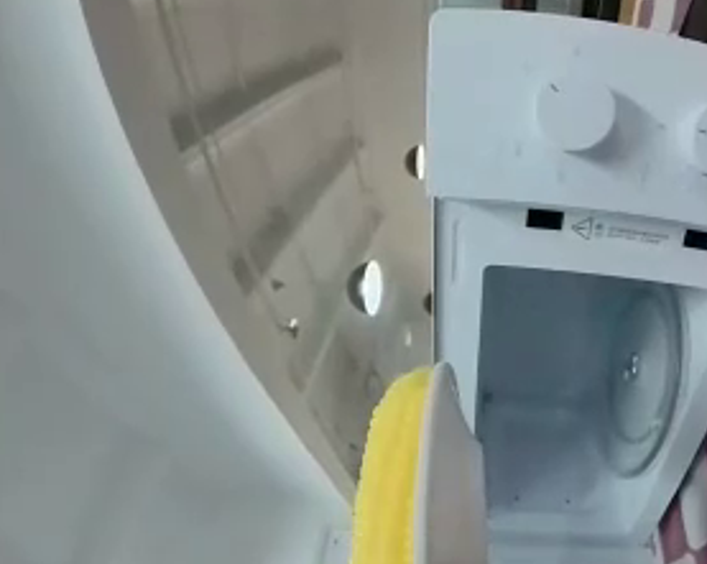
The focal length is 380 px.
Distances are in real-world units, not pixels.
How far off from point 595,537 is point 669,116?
39.0 cm

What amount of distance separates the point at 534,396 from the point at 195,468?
10.422ft

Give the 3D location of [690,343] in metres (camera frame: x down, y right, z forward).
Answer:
(0.037, 0.267, 0.231)

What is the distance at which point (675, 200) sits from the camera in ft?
0.53

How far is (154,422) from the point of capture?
2.59 metres

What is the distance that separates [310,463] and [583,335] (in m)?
2.45

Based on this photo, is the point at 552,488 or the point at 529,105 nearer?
the point at 529,105

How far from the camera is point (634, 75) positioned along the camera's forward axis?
149 mm

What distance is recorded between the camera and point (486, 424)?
0.48m

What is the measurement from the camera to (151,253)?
1.60 m

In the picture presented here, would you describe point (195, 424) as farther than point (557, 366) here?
Yes

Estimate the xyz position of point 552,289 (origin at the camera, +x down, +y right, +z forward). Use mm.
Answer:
(1, 251, 454)

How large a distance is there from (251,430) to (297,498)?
43.11 inches

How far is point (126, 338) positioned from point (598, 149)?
229.7cm

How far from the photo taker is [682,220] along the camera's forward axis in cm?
16.4

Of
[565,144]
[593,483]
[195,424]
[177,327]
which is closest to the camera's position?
[565,144]

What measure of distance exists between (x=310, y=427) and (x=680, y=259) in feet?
8.34

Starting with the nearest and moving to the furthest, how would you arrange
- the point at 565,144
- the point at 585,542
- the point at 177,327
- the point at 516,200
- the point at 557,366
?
1. the point at 565,144
2. the point at 516,200
3. the point at 585,542
4. the point at 557,366
5. the point at 177,327

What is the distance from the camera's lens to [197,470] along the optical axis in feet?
9.67

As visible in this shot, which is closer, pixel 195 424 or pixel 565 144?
pixel 565 144

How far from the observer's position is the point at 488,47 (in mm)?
172

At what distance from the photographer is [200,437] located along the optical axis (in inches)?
102.06

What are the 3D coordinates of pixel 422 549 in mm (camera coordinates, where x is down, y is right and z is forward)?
(64, 13, 77)
